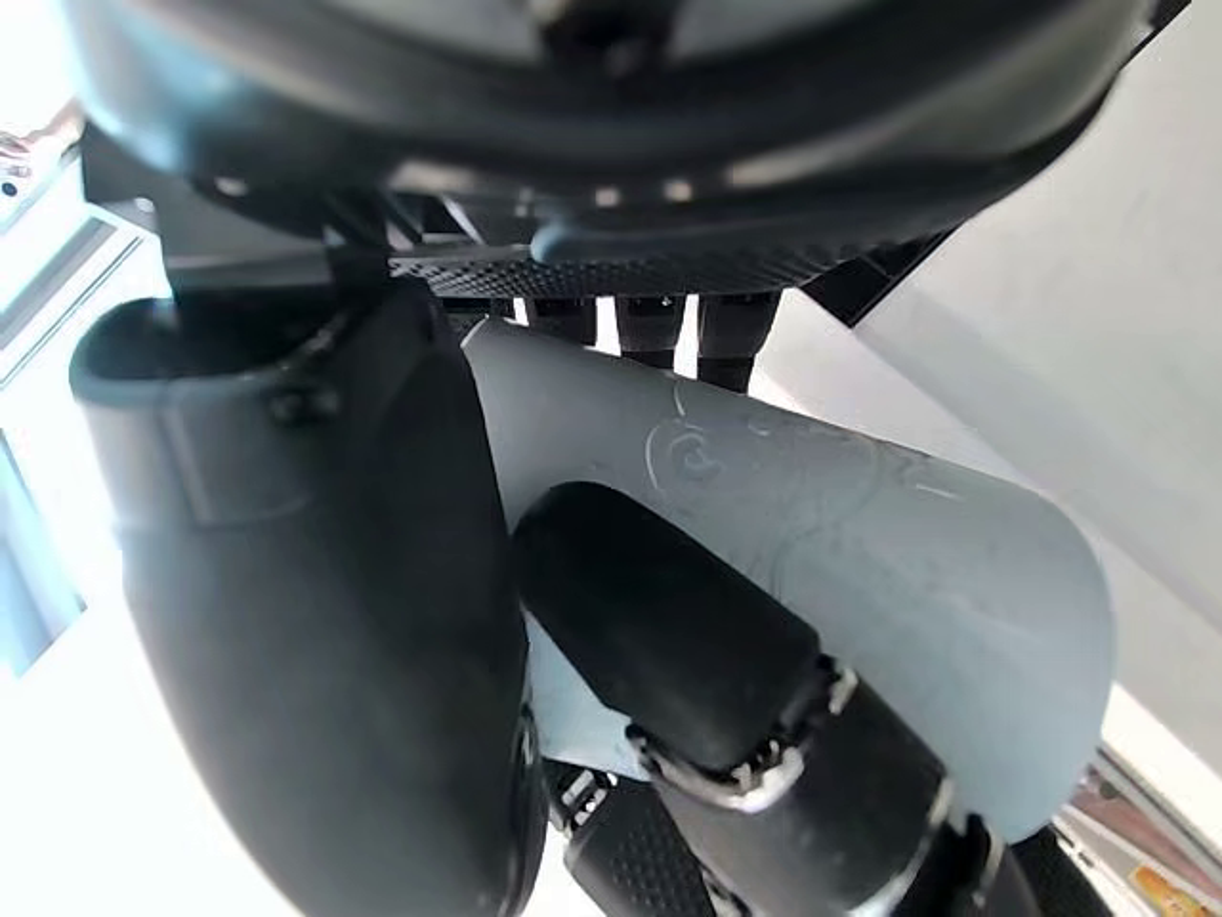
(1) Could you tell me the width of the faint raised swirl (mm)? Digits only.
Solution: 11
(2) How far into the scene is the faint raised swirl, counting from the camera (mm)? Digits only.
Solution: 93
